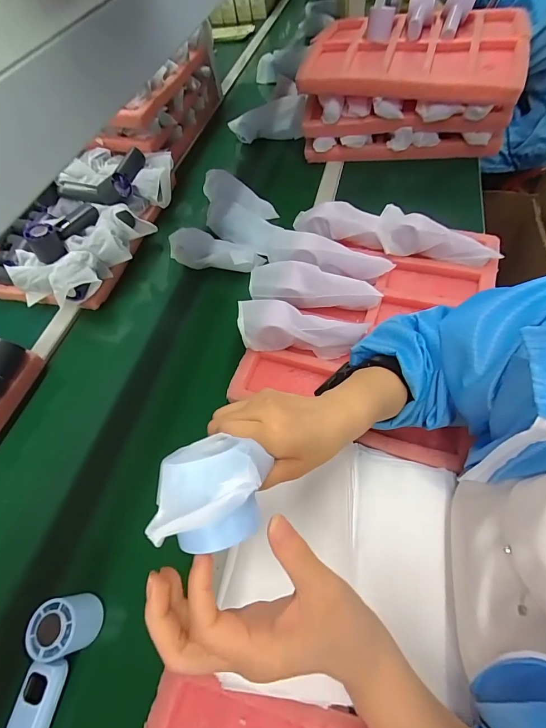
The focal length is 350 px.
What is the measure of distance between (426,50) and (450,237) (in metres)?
0.518

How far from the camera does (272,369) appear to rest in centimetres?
54.4

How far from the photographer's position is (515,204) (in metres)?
1.075

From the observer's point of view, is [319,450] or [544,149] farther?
[544,149]

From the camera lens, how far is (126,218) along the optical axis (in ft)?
2.315

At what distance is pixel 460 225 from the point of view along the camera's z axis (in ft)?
2.968

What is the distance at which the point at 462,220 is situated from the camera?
0.894m

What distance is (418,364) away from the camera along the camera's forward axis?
37.3 centimetres

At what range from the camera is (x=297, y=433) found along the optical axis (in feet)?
0.935

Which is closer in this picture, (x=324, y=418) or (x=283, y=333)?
(x=324, y=418)

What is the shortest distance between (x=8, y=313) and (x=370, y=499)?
30.48 inches

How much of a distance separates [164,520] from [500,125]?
0.961 metres

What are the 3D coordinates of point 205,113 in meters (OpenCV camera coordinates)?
(-0.210, -0.777, 1.079)

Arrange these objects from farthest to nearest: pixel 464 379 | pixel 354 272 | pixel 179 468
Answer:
pixel 354 272
pixel 464 379
pixel 179 468

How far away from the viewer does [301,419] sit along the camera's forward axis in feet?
0.950

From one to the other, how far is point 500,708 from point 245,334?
431mm

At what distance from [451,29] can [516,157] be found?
57.9 cm

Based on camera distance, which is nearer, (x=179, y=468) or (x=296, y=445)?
(x=179, y=468)

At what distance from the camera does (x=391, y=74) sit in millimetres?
814

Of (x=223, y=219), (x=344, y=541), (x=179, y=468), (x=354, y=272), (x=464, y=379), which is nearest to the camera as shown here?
(x=179, y=468)

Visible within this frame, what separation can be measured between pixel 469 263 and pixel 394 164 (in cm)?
40.9

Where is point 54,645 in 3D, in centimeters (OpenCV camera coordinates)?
(-22.7, 29.3, 37.4)

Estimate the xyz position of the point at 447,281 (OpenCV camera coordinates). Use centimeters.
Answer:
(29.5, -14.1, 59.2)
